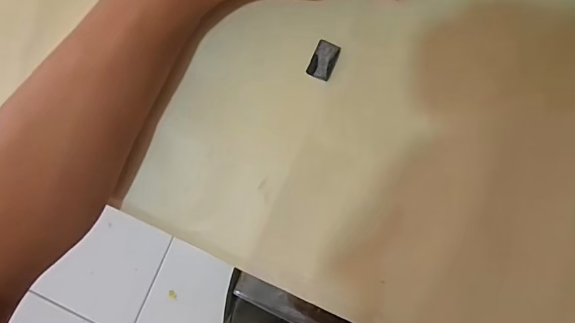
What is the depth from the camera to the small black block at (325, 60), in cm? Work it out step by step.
Edges: (331, 42), (315, 79)
Physical span across the view ≈ 2.4 cm
Apparent span = √((331 − 315)² + (79 − 42)²) = 40 px
Focal length ≈ 440 px
Depth = focal length × physical span / apparent span = 440 × 2.4 / 40 = 26.4 cm
